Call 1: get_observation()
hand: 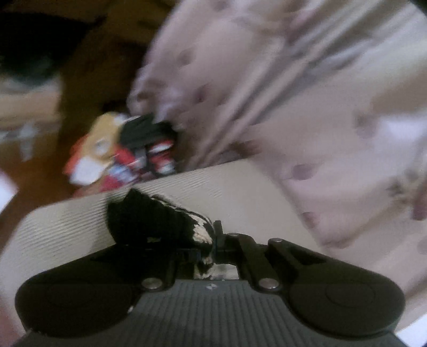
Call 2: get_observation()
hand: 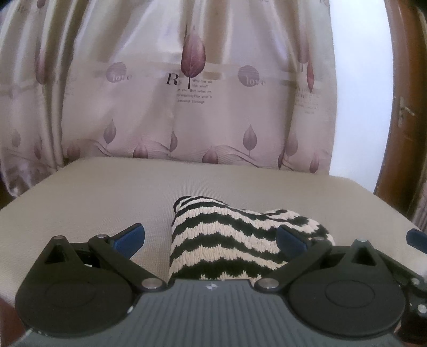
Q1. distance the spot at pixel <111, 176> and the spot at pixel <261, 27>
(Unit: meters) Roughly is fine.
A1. 0.71 m

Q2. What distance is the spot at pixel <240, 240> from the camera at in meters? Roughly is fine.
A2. 0.21 m

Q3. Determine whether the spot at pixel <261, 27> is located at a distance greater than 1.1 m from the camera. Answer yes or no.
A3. No

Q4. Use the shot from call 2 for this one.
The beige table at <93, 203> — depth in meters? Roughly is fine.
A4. 0.37 m

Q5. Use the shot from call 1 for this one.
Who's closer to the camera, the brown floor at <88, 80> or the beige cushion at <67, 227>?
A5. The beige cushion

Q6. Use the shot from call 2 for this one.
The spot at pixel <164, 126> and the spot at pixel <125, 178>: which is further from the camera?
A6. The spot at pixel <164, 126>

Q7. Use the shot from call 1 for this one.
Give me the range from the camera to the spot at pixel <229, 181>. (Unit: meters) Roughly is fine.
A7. 0.40 m

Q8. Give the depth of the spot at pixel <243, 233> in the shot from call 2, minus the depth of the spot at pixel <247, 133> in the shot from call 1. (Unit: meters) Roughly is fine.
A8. -0.31 m

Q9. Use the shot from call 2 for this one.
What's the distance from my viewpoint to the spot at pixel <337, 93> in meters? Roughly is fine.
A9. 0.66 m

